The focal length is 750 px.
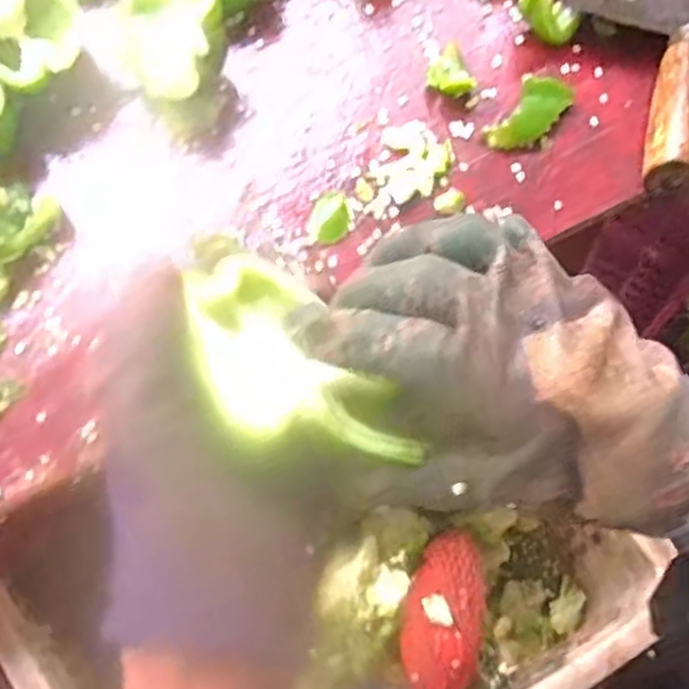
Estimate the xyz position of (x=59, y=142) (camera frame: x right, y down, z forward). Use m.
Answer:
(-0.161, -0.108, 0.462)

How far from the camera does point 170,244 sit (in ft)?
1.40

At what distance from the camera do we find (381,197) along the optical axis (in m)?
0.43

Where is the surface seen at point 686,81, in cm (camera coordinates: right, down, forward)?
(17.8, -13.1, 41.6)

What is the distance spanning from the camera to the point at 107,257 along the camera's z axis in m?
0.43

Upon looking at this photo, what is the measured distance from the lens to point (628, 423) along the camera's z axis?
22.7 centimetres

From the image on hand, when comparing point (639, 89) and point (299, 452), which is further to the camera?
point (639, 89)

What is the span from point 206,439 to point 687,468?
159 millimetres

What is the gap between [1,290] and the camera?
0.42 meters

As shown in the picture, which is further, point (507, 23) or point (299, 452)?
point (507, 23)

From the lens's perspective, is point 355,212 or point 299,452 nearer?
point 299,452

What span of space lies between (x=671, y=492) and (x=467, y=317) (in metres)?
0.09

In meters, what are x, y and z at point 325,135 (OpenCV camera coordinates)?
(-0.009, -0.111, 0.451)

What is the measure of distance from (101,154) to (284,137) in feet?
0.34

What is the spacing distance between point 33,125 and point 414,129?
21.6 cm

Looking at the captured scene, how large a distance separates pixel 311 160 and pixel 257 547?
256 millimetres

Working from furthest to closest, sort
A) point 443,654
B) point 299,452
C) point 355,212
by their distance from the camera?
point 355,212, point 443,654, point 299,452

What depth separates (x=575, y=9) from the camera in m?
0.46

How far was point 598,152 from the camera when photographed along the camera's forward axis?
0.43 meters

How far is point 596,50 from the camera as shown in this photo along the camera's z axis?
459mm

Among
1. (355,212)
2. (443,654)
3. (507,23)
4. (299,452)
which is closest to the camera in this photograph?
(299,452)

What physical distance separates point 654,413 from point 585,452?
0.082 feet

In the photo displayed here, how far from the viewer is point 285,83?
0.47m
